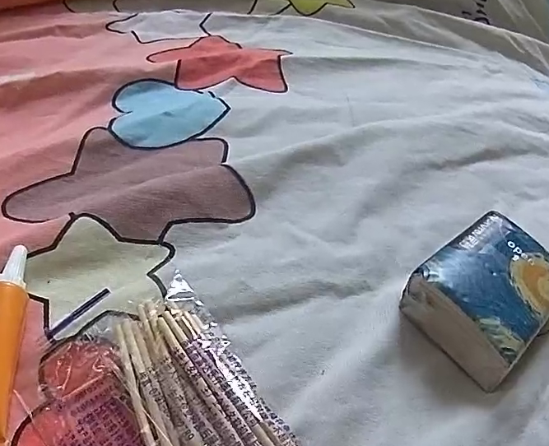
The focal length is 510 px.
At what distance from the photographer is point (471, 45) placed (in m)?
0.393

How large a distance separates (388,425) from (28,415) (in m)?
0.109

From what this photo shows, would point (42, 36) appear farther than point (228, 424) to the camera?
Yes

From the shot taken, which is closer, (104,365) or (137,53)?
(104,365)

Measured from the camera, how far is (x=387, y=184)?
0.224 metres

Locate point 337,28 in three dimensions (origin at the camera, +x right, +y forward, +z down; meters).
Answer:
(0.049, 0.351, -0.144)

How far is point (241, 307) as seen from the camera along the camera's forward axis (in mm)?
166

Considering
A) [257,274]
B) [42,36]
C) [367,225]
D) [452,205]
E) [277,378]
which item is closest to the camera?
[277,378]

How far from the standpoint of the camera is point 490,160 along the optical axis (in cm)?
26.0

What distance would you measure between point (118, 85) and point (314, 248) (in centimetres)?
14.2

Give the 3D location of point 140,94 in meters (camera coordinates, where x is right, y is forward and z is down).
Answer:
(-0.066, 0.251, -0.069)

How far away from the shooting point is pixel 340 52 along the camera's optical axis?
325 mm

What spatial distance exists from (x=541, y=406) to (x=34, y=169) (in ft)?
0.726

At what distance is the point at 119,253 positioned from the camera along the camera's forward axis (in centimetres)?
17.4

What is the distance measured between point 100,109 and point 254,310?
137 millimetres

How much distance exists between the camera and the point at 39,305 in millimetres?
154

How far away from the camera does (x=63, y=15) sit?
338mm

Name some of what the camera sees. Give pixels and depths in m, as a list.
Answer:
- blue starry-night tissue pack [488, 312]: 0.155 m
